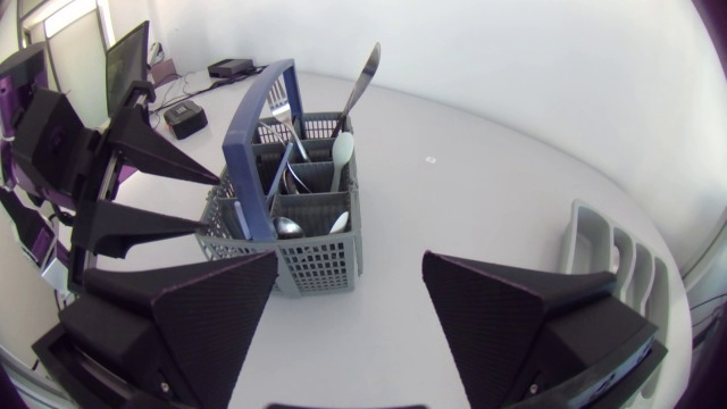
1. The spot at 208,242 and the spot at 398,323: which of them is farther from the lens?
The spot at 398,323.
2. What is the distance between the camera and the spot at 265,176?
34.1 centimeters.
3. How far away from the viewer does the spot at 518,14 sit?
39.1 centimeters.
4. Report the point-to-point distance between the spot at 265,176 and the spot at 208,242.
15.1 centimeters.
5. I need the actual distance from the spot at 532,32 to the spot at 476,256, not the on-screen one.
51.6 centimeters.
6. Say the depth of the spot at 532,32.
39.6 centimeters.
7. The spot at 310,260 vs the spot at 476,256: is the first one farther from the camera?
No.
